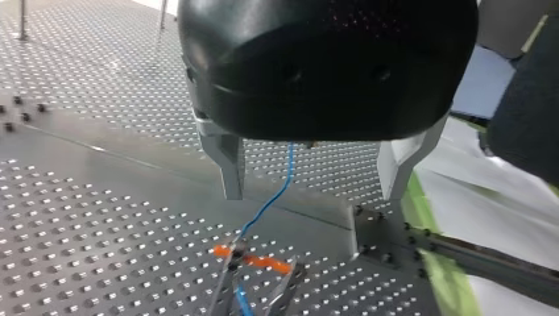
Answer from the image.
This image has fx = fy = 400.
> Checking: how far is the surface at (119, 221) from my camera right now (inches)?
15.1 inches
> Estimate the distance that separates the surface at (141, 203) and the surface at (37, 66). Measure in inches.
13.2 inches
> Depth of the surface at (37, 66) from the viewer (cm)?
59.4 centimetres
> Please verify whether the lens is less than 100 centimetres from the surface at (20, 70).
yes
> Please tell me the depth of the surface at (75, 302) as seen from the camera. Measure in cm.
30.2 centimetres
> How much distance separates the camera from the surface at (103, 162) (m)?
0.453 metres
